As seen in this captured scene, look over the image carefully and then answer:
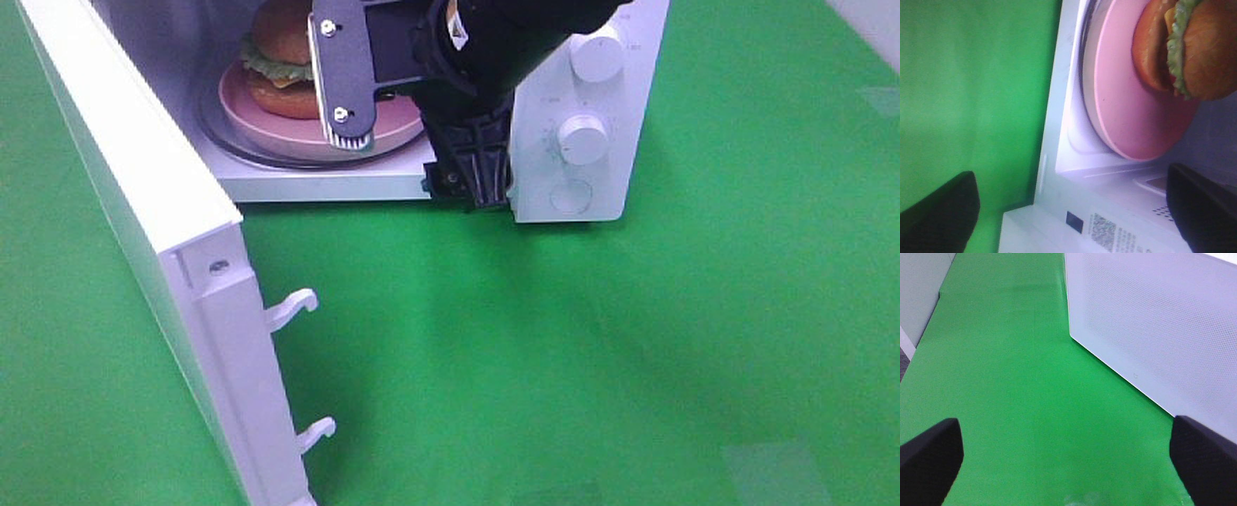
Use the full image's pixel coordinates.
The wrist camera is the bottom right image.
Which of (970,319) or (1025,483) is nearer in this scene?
(1025,483)

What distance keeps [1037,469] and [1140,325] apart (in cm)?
25.3

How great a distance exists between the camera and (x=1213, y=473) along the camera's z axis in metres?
0.092

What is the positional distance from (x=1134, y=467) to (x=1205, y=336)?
0.645 feet

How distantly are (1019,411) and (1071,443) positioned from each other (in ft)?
0.357

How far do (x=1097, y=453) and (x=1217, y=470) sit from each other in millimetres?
305

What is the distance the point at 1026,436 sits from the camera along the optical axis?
1.348ft

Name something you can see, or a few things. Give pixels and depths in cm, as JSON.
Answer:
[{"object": "pale wall", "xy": [921, 289], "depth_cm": 70.6}]

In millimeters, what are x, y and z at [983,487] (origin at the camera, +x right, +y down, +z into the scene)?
(-116, 163, 359)

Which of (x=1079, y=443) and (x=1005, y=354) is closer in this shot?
(x=1079, y=443)

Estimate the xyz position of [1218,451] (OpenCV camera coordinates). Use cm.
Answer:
(5.1, 2.8, 8.9)

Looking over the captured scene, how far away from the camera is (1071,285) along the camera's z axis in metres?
0.474

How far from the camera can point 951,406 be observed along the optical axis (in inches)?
18.29

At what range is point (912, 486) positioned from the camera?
0.278 feet

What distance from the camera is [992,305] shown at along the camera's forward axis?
2.339ft

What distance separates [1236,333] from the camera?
26.2 cm

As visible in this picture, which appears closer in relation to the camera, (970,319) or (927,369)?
(927,369)

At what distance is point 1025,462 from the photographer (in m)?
0.379
